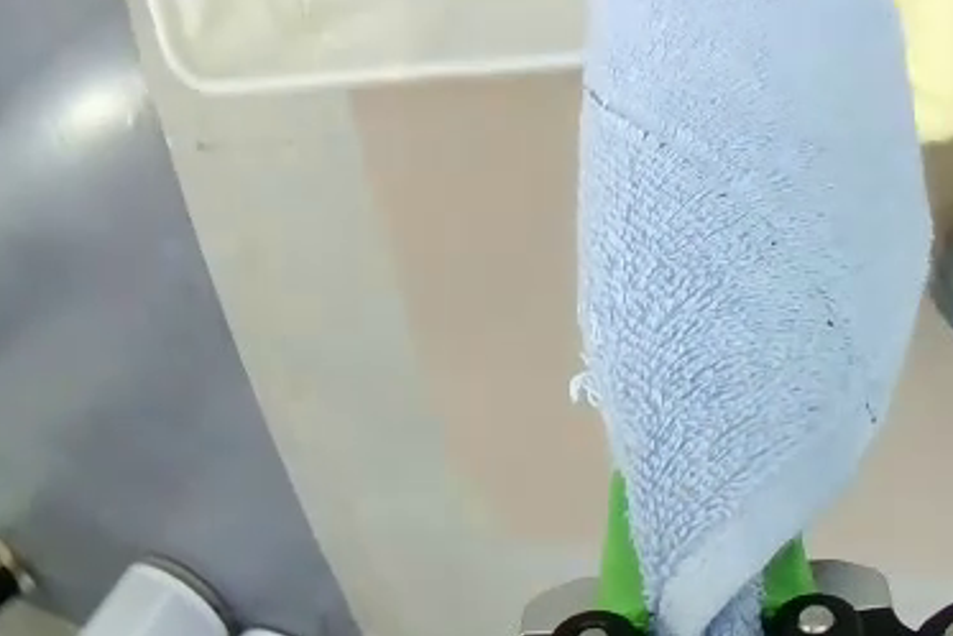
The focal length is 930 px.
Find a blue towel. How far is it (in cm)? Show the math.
Position in the image: (752, 190)
Opposite edges: (581, 256), (926, 256)
Apparent size = 926 - 581 = 345 px
Real size ≈ 5.5 cm
Distance = focal length · real size / apparent size = 930 · 5.5 / 345 = 14.8 cm
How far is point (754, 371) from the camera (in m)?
0.126
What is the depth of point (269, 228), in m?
1.776
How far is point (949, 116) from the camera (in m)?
0.401
